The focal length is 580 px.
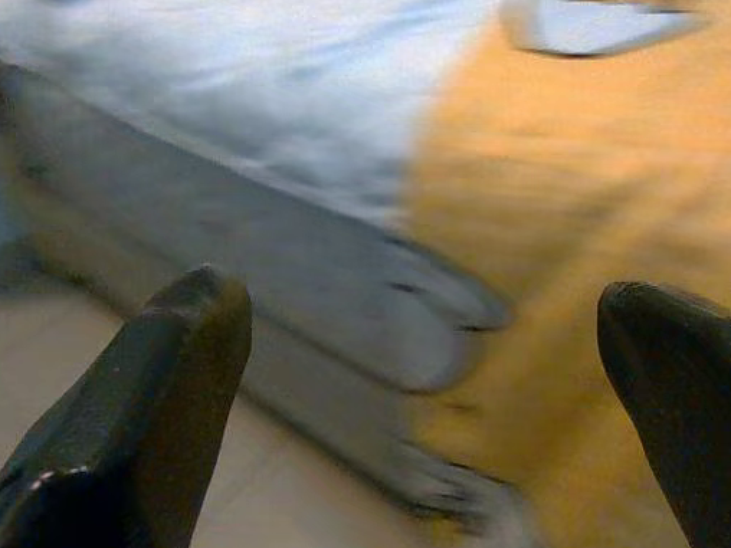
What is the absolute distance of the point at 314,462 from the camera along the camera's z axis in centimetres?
84.2

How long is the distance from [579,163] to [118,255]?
0.712m

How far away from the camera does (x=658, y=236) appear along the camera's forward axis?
304 mm

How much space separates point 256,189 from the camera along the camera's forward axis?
0.484m

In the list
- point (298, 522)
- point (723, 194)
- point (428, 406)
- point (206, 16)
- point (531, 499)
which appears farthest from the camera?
point (298, 522)

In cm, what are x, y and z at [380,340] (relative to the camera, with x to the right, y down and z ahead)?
(1.3, 5.4, 47.9)

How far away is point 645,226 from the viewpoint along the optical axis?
30.8 centimetres

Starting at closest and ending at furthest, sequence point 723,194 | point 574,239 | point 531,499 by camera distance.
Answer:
1. point 723,194
2. point 574,239
3. point 531,499

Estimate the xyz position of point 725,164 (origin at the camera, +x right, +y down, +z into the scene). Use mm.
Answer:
(184, -56, 289)

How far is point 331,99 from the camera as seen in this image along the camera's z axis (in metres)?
0.446

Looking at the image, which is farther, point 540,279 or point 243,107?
point 243,107

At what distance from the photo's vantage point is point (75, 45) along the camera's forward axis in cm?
64.6

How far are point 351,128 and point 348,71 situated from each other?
0.198ft

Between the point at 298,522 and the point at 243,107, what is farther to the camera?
the point at 298,522

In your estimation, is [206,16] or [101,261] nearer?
[206,16]

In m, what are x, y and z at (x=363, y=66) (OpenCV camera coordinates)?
(-0.002, -0.164, 0.455)

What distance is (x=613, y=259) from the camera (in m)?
0.319

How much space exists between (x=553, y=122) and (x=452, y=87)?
0.086m

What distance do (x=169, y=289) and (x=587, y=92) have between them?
33.9cm

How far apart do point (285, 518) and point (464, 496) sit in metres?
0.372

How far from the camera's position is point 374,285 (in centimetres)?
44.4

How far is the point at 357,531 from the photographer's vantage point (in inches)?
30.79

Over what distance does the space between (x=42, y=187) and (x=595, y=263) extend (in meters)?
0.853
